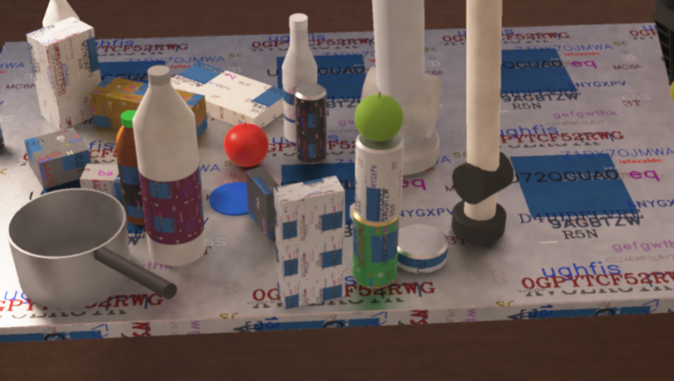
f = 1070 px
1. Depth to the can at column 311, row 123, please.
Approximately 1.79 m
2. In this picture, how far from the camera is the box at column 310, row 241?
Approximately 1.48 m
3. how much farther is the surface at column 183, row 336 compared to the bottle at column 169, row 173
Approximately 0.92 m
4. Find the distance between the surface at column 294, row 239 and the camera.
Approximately 1.47 m
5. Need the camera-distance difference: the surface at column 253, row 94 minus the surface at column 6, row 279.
Approximately 0.39 m
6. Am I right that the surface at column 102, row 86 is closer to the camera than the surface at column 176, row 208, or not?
No
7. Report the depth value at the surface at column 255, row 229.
Approximately 1.69 m
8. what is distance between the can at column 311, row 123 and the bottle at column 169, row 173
Approximately 0.35 m
